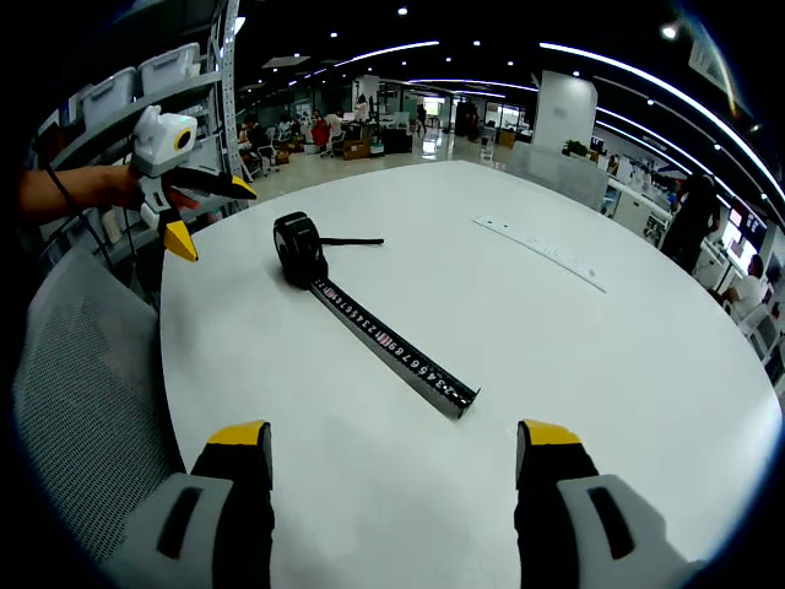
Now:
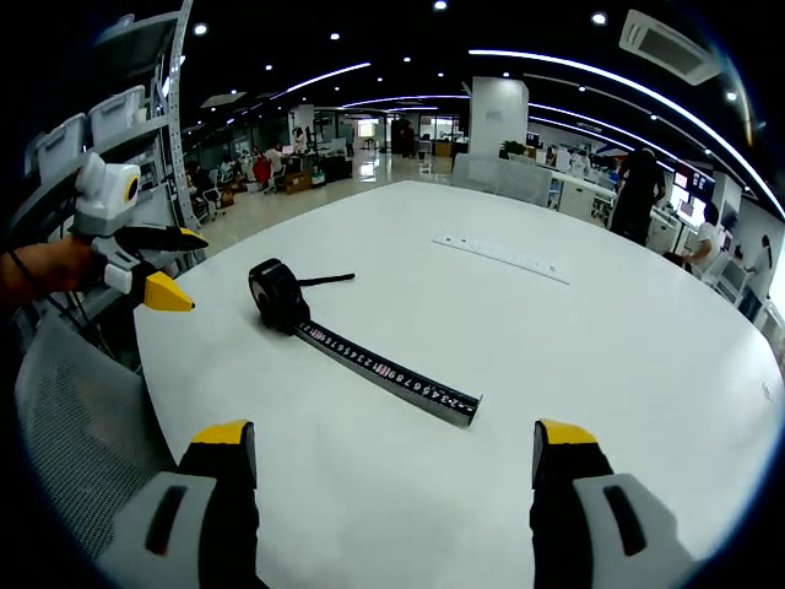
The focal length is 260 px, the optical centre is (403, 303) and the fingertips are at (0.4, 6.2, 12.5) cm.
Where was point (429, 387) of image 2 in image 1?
[427, 367]
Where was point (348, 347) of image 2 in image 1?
[356, 310]
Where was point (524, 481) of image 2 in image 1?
[509, 481]
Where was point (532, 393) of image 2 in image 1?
[537, 396]
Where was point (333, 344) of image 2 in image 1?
[342, 304]
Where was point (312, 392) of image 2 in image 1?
[312, 351]
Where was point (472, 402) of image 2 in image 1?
[468, 394]
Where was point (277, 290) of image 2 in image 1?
[297, 242]
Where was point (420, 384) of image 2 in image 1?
[418, 362]
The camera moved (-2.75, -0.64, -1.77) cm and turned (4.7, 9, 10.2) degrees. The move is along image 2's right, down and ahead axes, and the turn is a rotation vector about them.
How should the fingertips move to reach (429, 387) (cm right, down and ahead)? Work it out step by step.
In image 1: (427, 367)
Lens distortion: small
Without the rotation = (427, 367) rotated by (-4.7, -9, -10.2) degrees = (399, 388)
Shift in x = 399 - 429 = -30 px
Pixels from centre = 399 - 403 = -4 px
Depth = (focal length × move right - pixels from centre × move ahead) / shift = (260 × (-2.75) - (-4) × (-1.77)) / (-30) = (-715 - 7.08) / (-30) = -722.08 / (-30) = 24.1 cm
Right of the camera ≈ 2.6 cm
Down from the camera ≈ 8.1 cm
Offset = (right, down, depth) - fingertips = (2.6, 8.1, 24.1) - (0.4, 6.2, 12.5) = (2.2, 1.9, 11.6) cm
Between the fingers? no
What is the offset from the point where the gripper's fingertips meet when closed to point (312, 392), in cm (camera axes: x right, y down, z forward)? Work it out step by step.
In image 1: (312, 351)
Lens distortion: small
Without the rotation = (312, 351) rotated by (-4.7, -9, -10.2) degrees = (274, 398)
Shift in x = 274 - 312 = -38 px
Pixels from centre = 274 - 403 = -129 px
Depth = (focal length × move right - pixels from centre × move ahead) / shift = (260 × (-2.75) - (-129) × (-1.77)) / (-38) = (-715 - 228.33) / (-38) = -943.33 / (-38) = 24.8 cm
Right of the camera ≈ -9.5 cm
Down from the camera ≈ 9.2 cm
Offset = (right, down, depth) - fingertips = (-9.5, 9.2, 24.8) - (0.4, 6.2, 12.5) = (-9.9, 3.0, 12.3) cm
Between the fingers? no
